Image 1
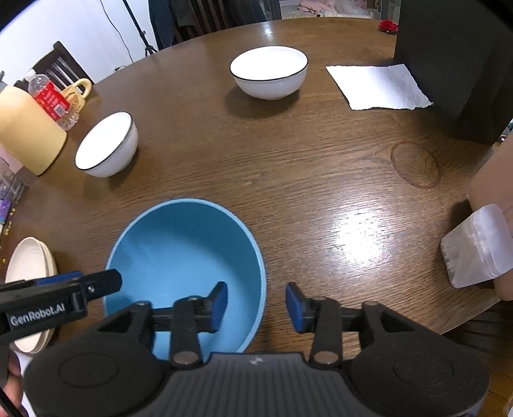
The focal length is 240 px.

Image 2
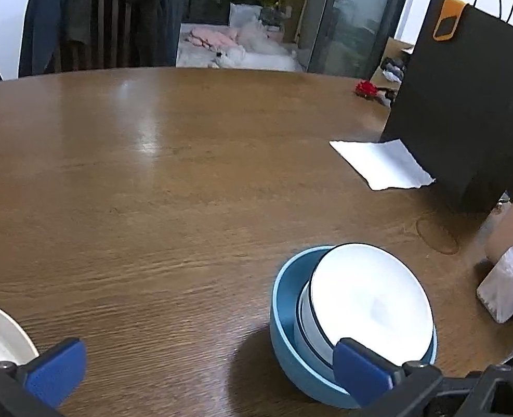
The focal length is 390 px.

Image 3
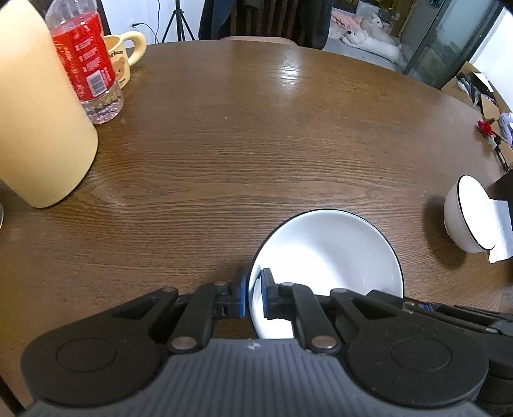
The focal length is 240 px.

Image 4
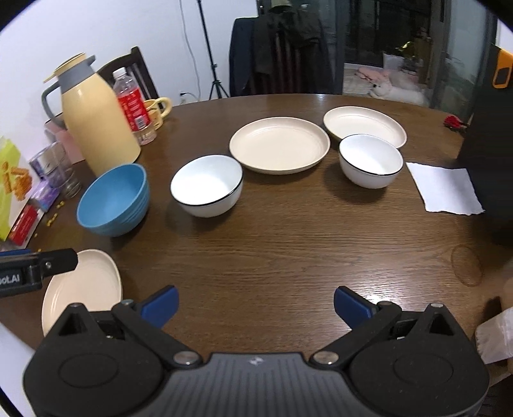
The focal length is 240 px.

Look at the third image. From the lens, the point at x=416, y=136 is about 33.8 cm away.
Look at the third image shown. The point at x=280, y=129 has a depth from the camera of 29.2 cm.
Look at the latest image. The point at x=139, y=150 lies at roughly 52.2 cm from the camera.
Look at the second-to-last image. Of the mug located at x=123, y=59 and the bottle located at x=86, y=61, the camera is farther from the mug.
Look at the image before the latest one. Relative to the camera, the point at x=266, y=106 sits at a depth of 30.8 cm.
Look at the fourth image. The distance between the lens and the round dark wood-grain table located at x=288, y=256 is 32.3 cm.
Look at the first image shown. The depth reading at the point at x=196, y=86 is 37.6 cm.
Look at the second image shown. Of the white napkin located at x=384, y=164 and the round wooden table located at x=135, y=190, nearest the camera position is the round wooden table.
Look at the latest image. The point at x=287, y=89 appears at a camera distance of 117.0 cm.
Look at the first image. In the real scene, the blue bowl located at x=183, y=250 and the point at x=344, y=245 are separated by 15.7 cm, point to point.
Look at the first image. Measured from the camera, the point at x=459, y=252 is 17.7 cm away.
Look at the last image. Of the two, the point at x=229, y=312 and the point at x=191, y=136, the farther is the point at x=191, y=136.
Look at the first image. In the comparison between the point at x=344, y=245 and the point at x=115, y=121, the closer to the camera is the point at x=344, y=245.
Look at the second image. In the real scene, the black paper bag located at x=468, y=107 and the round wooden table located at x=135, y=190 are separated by 52.6 cm, point to point.
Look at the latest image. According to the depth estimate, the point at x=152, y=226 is 38.2 cm from the camera.
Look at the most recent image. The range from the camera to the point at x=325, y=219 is 35.2 cm.
